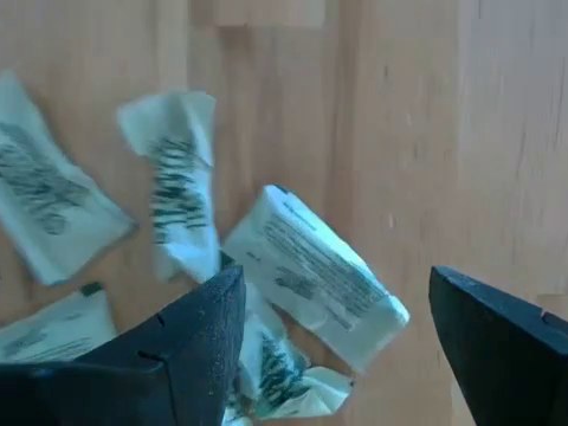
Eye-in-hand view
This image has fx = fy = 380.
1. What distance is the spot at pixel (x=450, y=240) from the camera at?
About 12.5 centimetres from the camera.
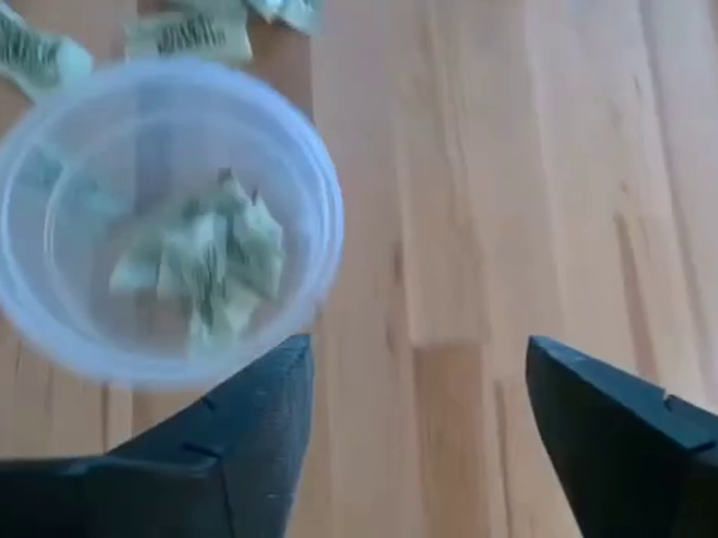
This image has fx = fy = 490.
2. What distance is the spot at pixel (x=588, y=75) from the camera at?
About 30.1 centimetres from the camera.
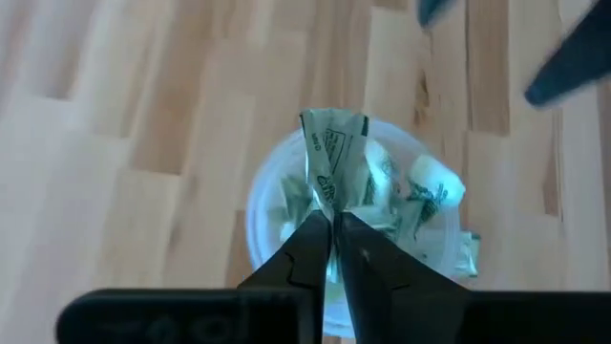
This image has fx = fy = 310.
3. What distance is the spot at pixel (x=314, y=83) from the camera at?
About 25.5 centimetres from the camera.
